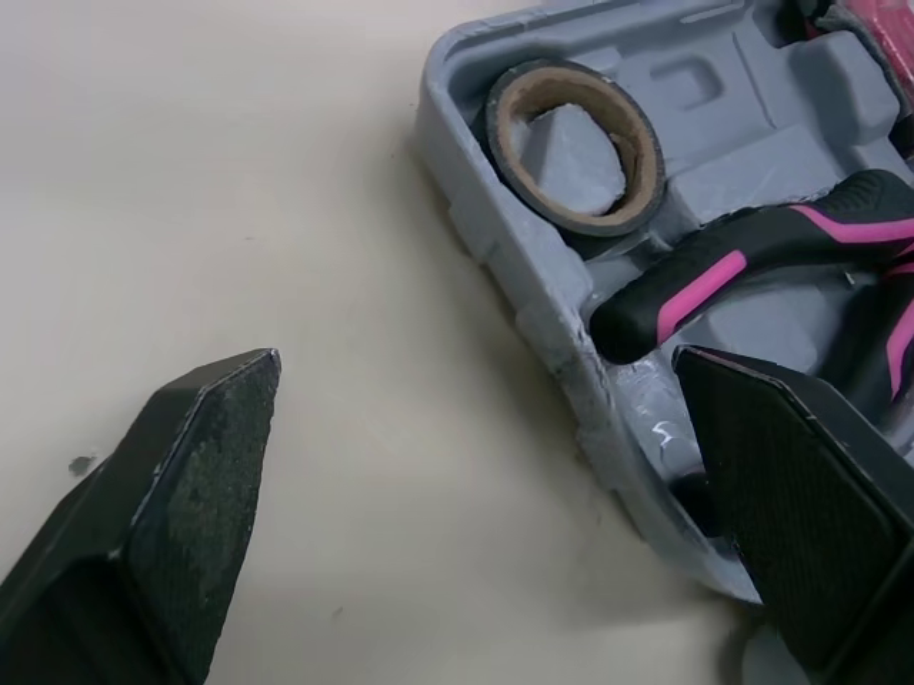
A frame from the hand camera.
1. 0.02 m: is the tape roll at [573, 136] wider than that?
Yes.
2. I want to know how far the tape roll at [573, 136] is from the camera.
Approx. 11 cm.
